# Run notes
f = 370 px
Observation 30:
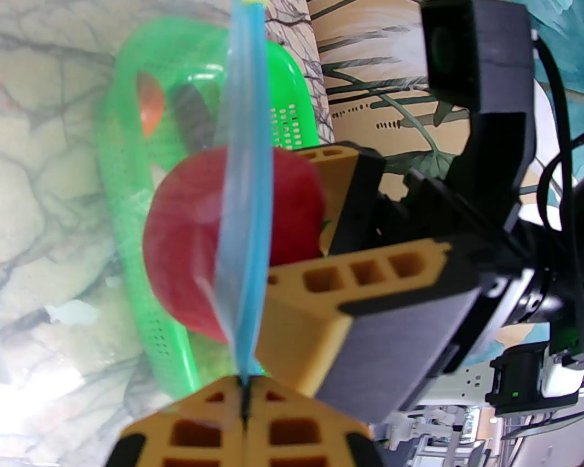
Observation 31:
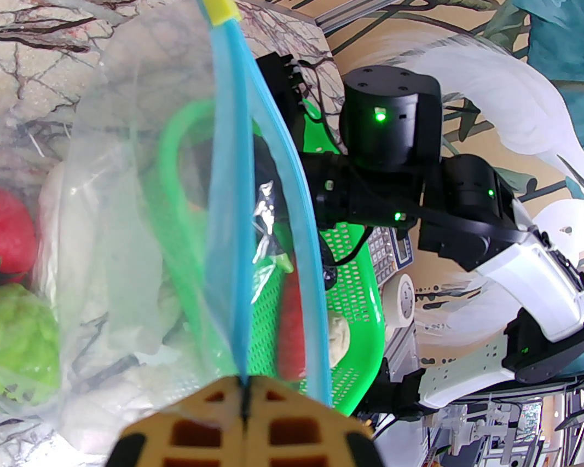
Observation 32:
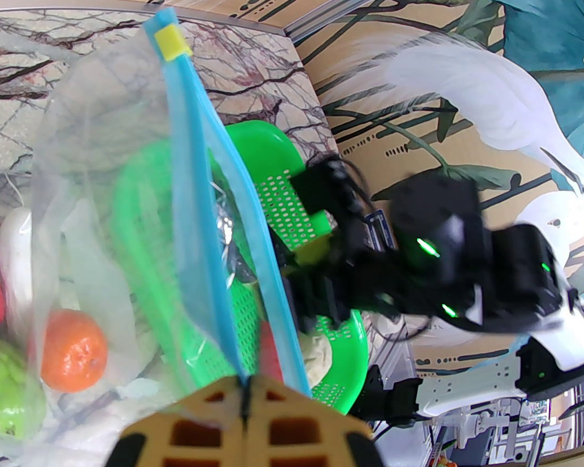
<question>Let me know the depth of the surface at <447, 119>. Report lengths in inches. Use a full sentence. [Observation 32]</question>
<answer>The surface at <447, 119> is at a depth of 27.3 in.</answer>
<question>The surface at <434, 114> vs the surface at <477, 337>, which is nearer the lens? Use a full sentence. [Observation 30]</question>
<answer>From the camera's viewpoint, the closer of the surface at <434, 114> and the surface at <477, 337> is the surface at <477, 337>.</answer>
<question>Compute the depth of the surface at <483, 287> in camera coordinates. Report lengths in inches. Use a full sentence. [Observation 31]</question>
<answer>Seen from the camera, the surface at <483, 287> lies at a depth of 30.4 in.</answer>
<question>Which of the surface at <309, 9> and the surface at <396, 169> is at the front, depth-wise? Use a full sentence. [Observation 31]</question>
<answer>Of the surface at <309, 9> and the surface at <396, 169>, the lower depth value goes to the surface at <396, 169>.</answer>
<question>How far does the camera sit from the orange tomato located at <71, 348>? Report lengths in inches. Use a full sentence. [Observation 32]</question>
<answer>The orange tomato located at <71, 348> is at a depth of 7.9 in.</answer>
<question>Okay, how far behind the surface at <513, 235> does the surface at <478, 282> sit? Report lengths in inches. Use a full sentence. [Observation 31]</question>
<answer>Relative to the surface at <513, 235>, the surface at <478, 282> is further back by 21.4 in.</answer>
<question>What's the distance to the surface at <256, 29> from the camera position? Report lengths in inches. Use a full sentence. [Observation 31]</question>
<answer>The surface at <256, 29> lies at roughly 21.0 in from the camera.</answer>
